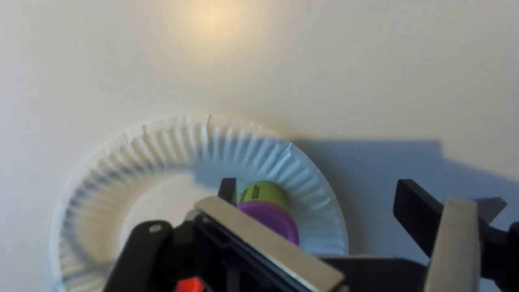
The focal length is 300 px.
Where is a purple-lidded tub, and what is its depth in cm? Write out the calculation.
Position in the image: (262, 210)
Edge pixels: (247, 201), (297, 232)
Apparent size = √((297 - 247)² + (232 - 201)²) = 59 px
True size ≈ 3.5 cm
Distance = focal length · true size / apparent size = 300 · 3.5 / 59 = 17.8 cm
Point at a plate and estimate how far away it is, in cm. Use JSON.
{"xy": [159, 168], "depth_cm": 22.0}
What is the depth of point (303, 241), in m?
0.24
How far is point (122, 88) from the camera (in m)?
0.21
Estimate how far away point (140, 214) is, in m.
0.23
